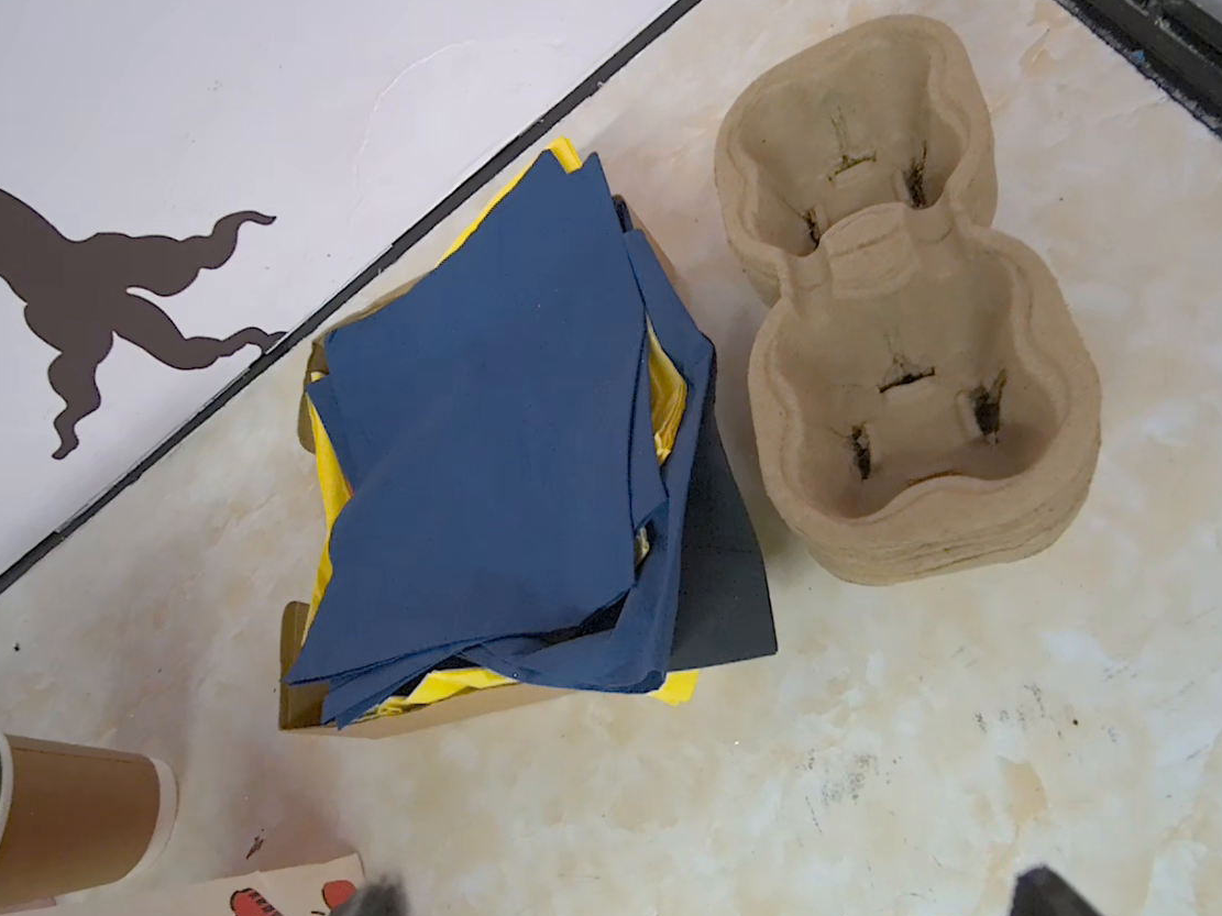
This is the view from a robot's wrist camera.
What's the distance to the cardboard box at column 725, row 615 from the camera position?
0.273 m
